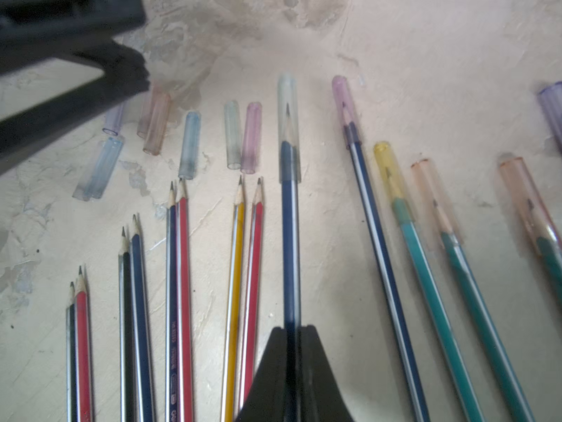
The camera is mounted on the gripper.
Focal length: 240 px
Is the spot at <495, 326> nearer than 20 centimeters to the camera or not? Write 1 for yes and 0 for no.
1
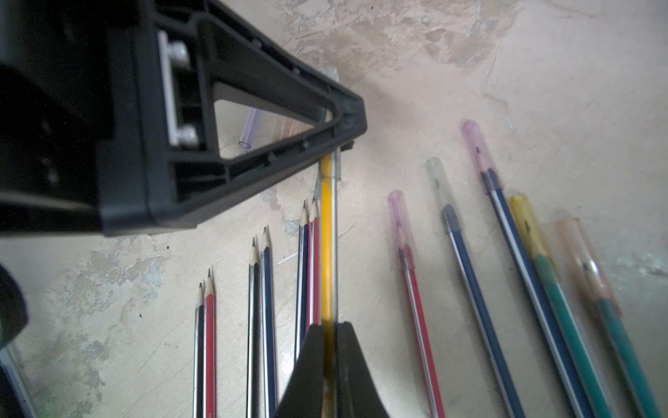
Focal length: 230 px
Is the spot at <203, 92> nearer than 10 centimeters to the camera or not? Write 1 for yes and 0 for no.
1
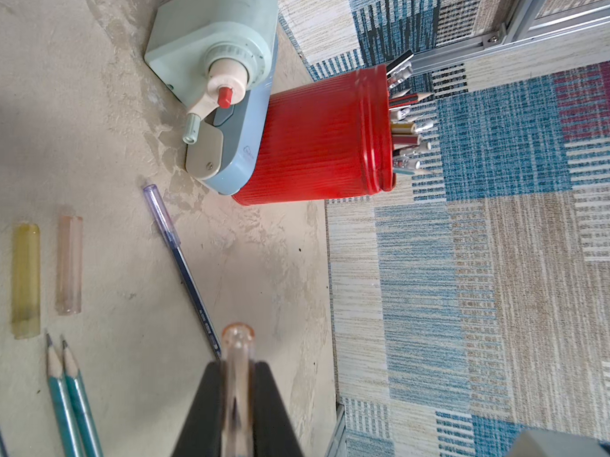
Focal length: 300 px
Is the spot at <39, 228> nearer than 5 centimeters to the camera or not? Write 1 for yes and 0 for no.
0
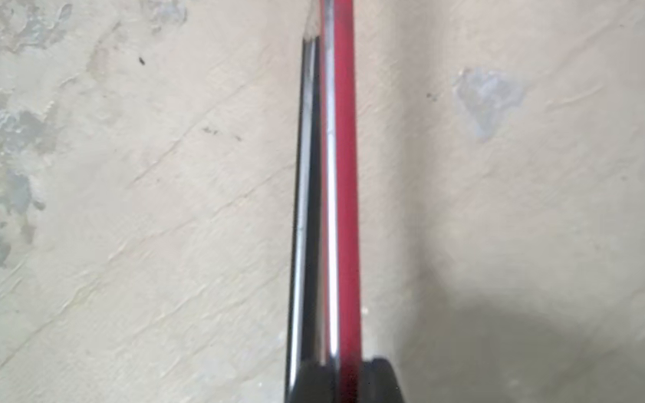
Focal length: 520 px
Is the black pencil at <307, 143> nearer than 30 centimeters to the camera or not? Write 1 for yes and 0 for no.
1
